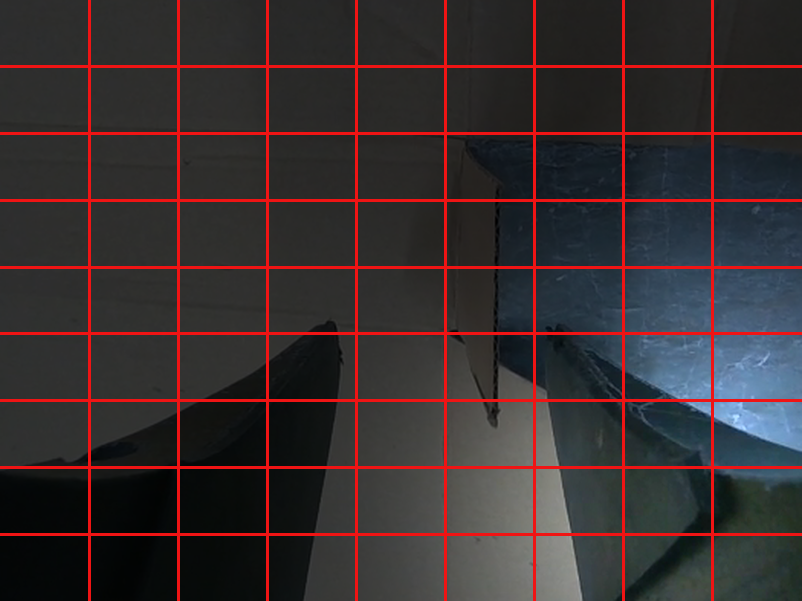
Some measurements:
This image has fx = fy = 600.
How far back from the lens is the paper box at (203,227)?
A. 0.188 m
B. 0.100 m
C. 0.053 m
A
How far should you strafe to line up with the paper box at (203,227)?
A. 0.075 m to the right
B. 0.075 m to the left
B
